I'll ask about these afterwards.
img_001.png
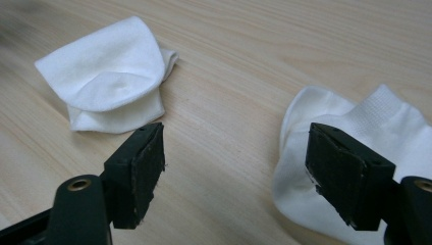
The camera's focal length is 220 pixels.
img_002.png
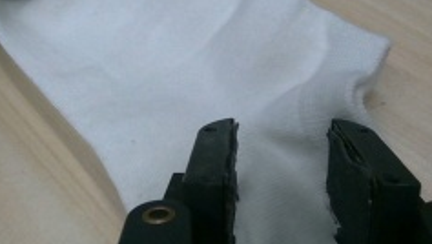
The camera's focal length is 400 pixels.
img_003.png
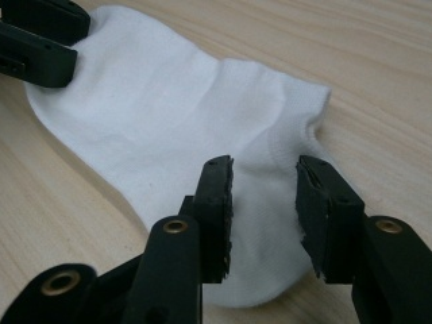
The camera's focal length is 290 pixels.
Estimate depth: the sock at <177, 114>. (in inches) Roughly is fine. 5 in.
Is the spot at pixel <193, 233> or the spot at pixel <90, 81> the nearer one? The spot at pixel <193, 233>.
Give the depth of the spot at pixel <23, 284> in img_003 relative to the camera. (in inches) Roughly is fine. 5 in.
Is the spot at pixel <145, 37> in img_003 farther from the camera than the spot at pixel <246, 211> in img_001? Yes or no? Yes.
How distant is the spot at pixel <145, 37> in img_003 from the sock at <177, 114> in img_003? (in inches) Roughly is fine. 2 in.
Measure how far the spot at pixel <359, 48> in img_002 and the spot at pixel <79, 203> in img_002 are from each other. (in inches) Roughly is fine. 4 in.
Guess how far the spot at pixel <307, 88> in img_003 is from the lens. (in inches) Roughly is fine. 4 in.
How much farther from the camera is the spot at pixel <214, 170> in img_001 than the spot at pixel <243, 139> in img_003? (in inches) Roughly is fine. 1 in.
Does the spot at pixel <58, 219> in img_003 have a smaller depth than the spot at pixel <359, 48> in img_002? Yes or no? No.
